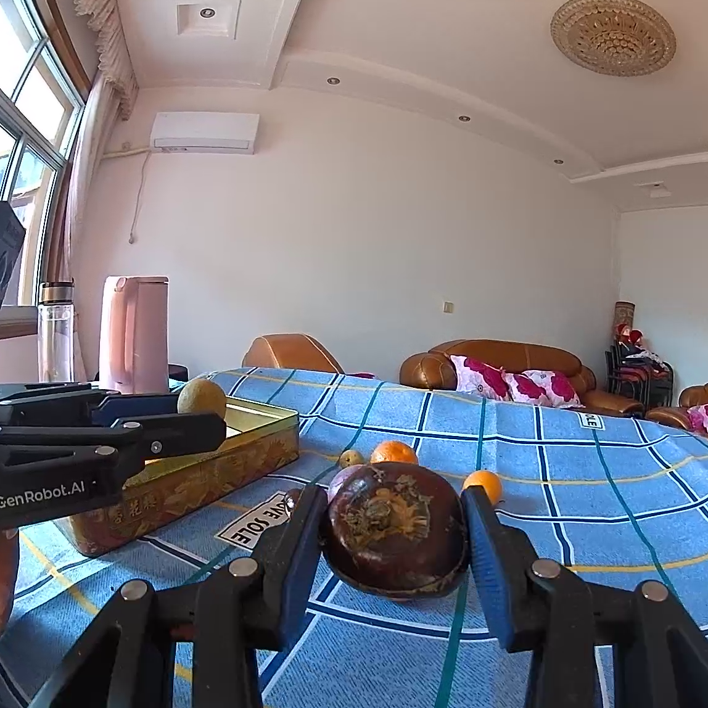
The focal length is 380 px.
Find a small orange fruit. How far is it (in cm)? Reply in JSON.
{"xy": [391, 449], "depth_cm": 36.8}
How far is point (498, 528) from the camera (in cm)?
9.2
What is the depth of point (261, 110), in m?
2.114
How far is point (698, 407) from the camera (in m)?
2.488
